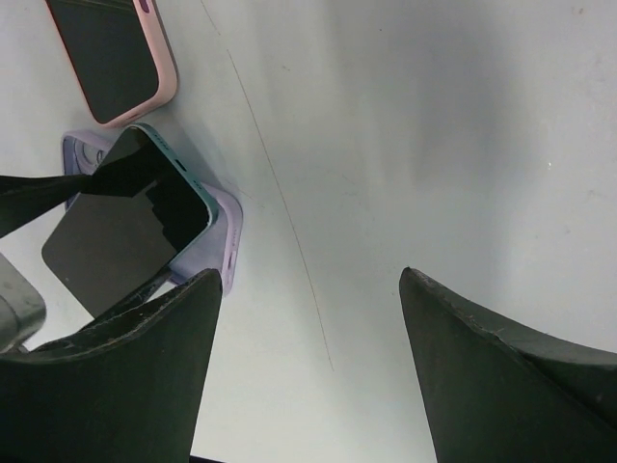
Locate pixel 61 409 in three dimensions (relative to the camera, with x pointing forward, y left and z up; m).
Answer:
(0.057, 0.038, -0.027)

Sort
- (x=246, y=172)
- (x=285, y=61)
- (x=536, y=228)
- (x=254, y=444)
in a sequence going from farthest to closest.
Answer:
(x=254, y=444), (x=246, y=172), (x=285, y=61), (x=536, y=228)

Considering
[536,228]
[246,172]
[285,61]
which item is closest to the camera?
[536,228]

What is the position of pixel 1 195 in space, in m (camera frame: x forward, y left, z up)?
(0.167, 0.139, 0.017)

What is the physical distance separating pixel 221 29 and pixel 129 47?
0.06 metres

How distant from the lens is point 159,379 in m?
0.09

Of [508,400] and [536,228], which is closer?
[508,400]

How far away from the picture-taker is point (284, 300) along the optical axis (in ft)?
0.74

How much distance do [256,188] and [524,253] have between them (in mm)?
136

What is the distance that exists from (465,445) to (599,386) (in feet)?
0.17

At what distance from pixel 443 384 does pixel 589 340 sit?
0.10 m

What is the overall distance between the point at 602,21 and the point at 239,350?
0.818 ft

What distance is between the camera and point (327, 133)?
18.2 cm

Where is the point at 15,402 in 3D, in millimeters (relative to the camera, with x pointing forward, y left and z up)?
(51, 41, -23)

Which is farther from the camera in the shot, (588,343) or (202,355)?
(588,343)

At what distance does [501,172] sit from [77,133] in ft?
0.88

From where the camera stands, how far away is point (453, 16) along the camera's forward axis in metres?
0.14

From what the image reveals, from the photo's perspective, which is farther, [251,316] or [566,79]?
[251,316]

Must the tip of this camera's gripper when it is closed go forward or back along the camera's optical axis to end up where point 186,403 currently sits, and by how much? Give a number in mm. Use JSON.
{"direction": "back", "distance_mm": 40}

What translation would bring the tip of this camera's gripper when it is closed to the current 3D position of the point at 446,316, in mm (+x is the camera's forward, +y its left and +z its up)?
(-50, -36, -5)

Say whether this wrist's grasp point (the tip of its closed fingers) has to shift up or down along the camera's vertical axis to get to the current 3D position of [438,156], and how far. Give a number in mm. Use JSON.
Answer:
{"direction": "up", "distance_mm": 50}

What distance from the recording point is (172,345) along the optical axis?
0.10 metres

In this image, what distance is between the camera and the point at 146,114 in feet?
0.76

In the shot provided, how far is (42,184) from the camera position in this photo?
190mm

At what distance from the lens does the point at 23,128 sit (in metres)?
0.30

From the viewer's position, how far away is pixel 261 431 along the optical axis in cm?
27.5

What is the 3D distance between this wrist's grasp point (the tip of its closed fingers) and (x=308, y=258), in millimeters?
60
